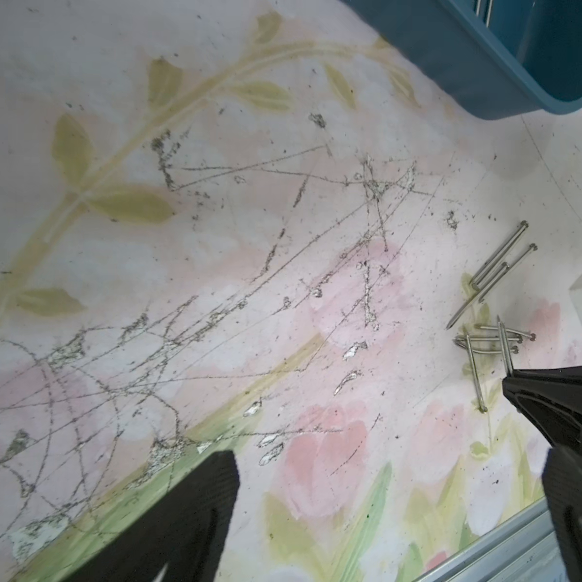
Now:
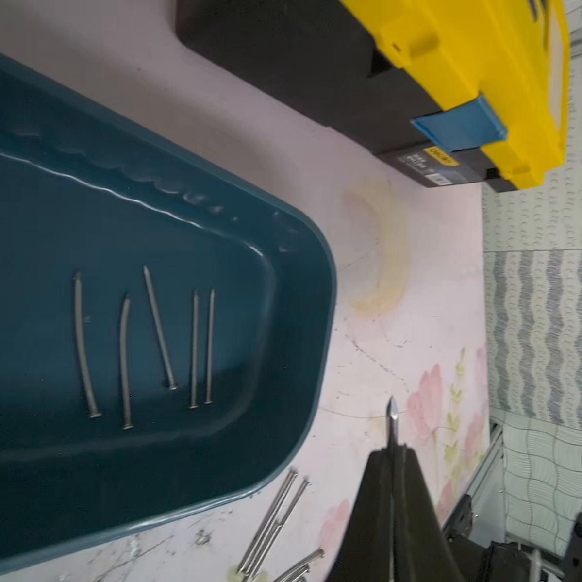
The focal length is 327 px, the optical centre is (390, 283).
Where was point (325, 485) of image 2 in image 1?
[545, 268]
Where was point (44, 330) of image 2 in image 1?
out of view
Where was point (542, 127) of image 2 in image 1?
out of view
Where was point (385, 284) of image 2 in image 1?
out of view
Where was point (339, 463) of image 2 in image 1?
[559, 257]
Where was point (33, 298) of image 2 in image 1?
out of view
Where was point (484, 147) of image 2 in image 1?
out of view
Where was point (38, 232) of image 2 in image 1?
out of view
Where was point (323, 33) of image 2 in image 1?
out of view
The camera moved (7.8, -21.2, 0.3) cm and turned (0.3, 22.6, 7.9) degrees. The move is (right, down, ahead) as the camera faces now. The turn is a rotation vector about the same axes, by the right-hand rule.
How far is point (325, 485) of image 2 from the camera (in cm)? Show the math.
In image 1: (545, 268)
Lens distortion: small, but non-square pixels can throw off triangulation
Estimated depth ≈ 32.9 cm
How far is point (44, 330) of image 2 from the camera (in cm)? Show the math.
In image 1: out of view, so can't triangulate
Estimated depth ≈ 16.4 cm
